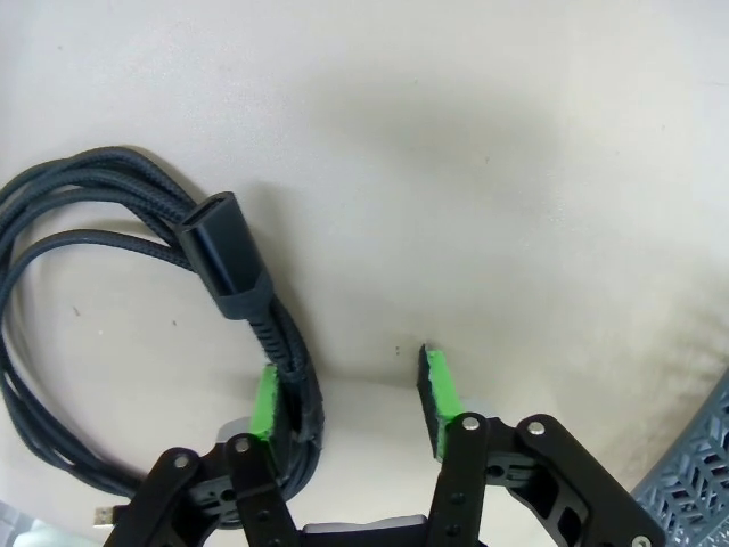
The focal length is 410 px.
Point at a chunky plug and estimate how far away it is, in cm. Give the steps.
Pixel: (229, 258)
Opposite edges: (197, 273), (256, 245)
Apparent size = sqrt((256 - 197)^2 + (273 - 245)^2) = 65 px
True size: about 1.7 cm
Distance from the camera = focal length * true size / apparent size = 410 * 1.7 / 65 = 10.7 cm
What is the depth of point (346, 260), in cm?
13.6
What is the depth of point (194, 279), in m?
0.133
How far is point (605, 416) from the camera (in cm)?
18.7
